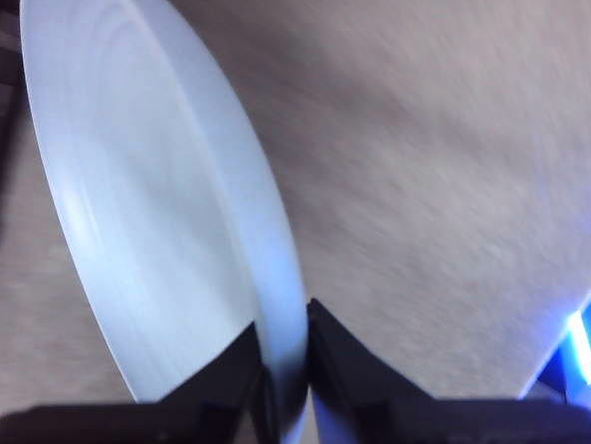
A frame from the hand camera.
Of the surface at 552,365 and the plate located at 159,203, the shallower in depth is the plate located at 159,203.
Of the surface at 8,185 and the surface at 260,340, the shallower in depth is the surface at 260,340.
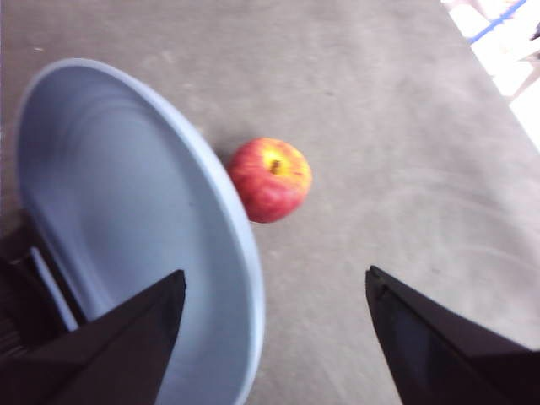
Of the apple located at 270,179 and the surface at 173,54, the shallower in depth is the apple located at 270,179.
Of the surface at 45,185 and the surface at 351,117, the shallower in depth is the surface at 45,185.
